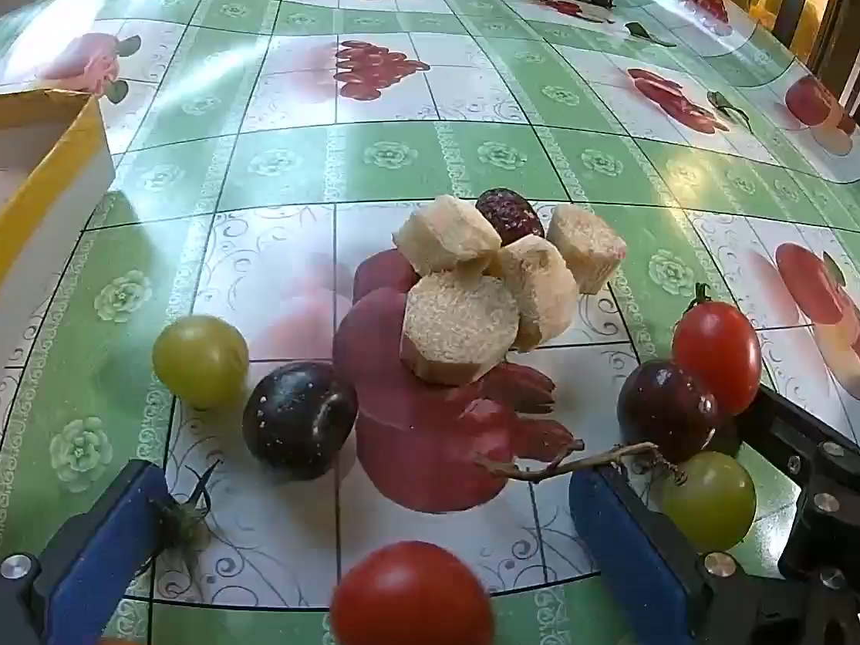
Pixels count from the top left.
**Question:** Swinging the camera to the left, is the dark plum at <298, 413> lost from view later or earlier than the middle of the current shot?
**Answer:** later

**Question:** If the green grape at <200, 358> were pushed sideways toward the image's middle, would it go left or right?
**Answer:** right

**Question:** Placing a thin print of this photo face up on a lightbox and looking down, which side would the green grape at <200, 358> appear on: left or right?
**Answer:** left

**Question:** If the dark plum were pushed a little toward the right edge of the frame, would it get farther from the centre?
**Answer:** no

